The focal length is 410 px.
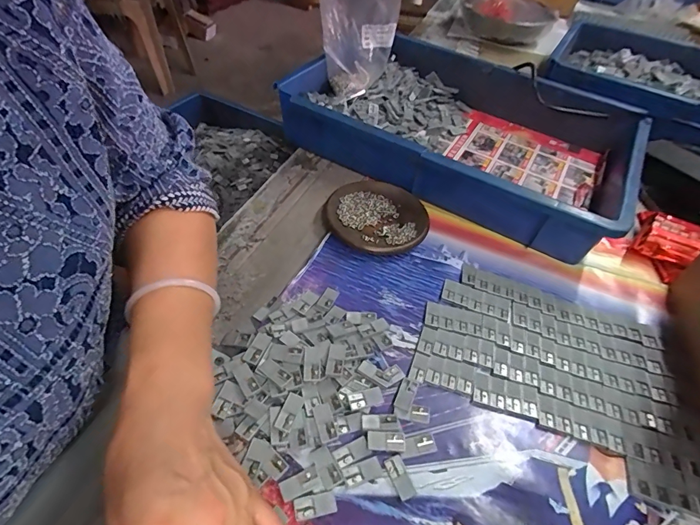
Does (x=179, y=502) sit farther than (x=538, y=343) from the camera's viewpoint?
No

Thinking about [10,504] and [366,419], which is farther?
[366,419]

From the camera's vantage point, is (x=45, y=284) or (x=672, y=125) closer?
(x=45, y=284)

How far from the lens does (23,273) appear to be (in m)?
0.20

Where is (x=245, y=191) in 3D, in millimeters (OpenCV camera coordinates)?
(-172, -118, 677)

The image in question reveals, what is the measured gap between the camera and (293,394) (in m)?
0.32

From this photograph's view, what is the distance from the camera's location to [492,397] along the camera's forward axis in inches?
13.47

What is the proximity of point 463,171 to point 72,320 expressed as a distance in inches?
14.24

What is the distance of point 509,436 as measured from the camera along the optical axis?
1.059 ft

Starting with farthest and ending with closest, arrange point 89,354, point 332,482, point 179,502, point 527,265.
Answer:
1. point 527,265
2. point 332,482
3. point 89,354
4. point 179,502

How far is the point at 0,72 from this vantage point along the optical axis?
0.610 ft

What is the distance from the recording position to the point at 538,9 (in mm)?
848

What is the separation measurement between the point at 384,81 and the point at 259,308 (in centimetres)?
42.8

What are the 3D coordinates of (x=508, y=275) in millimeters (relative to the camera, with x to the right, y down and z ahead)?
(169, 13, 437)

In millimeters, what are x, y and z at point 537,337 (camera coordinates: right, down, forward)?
(176, 70, 383)

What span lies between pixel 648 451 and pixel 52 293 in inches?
16.63

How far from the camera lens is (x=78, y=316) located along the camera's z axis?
0.735 ft

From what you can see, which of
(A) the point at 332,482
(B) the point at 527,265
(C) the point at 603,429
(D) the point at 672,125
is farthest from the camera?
(D) the point at 672,125

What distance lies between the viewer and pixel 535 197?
0.41m

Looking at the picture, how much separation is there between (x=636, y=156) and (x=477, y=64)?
0.908 ft

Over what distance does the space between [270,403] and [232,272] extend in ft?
0.48

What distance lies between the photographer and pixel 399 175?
481mm

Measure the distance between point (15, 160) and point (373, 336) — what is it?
27.1cm
